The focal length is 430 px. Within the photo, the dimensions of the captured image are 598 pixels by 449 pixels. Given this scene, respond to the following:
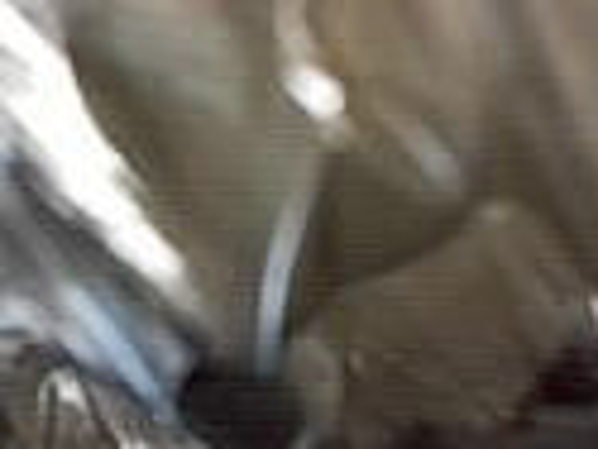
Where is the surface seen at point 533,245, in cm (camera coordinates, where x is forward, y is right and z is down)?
(13.3, 7.1, 0.7)

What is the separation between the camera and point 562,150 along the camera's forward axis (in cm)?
13.7

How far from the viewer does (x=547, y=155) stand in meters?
0.13

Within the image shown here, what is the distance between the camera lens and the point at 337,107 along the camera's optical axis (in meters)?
0.13

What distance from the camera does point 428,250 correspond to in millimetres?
133

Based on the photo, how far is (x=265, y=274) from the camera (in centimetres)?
13.2

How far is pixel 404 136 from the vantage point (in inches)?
5.03

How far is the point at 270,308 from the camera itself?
5.19 inches

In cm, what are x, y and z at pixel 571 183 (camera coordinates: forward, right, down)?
(13.0, 8.0, -1.2)

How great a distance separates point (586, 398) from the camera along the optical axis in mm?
139
